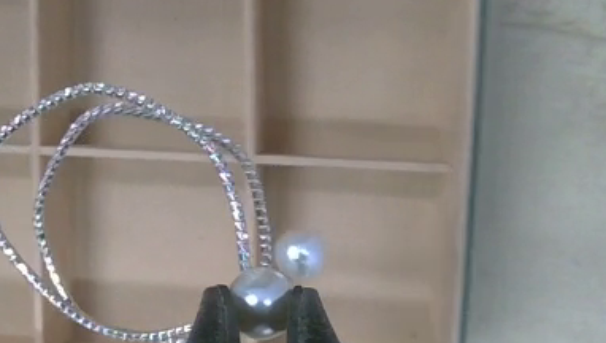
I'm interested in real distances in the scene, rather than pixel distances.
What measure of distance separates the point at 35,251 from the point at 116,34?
0.096 metres

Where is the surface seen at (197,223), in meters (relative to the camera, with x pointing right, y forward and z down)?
(-0.043, 0.280, 0.021)

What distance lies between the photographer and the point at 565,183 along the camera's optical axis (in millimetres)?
277

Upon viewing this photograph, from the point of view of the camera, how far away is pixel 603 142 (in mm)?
275

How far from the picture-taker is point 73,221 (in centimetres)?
28.2

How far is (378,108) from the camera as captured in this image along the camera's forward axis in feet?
0.896

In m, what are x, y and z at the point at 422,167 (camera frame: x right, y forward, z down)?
(0.041, 0.243, -0.001)

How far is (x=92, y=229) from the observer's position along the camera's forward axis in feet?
0.925

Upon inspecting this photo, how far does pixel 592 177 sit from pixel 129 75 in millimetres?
188

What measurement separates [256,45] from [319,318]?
0.150 metres

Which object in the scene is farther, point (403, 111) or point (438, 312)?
point (403, 111)

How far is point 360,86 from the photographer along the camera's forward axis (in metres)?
0.273

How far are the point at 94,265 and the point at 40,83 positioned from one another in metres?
0.079

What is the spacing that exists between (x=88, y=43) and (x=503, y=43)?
0.163 m

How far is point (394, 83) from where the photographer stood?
0.893ft

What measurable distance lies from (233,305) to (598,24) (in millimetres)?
207

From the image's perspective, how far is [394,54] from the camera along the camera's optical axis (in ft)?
0.891

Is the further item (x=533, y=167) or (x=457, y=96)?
(x=533, y=167)

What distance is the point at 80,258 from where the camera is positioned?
0.283 meters

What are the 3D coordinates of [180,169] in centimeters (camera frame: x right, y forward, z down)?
(-5.0, 27.9, -0.1)
